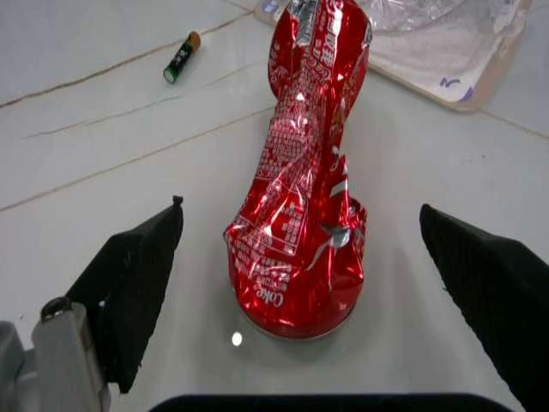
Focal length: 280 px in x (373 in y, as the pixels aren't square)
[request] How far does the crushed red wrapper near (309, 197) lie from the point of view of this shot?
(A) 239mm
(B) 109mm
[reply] (B) 109mm
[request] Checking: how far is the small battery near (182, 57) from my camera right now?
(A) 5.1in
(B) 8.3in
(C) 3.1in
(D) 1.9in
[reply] (B) 8.3in
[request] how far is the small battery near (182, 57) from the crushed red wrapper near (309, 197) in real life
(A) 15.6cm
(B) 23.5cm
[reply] (A) 15.6cm
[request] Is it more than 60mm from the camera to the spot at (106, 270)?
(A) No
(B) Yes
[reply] (B) Yes
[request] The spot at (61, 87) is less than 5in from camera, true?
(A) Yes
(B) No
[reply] (B) No
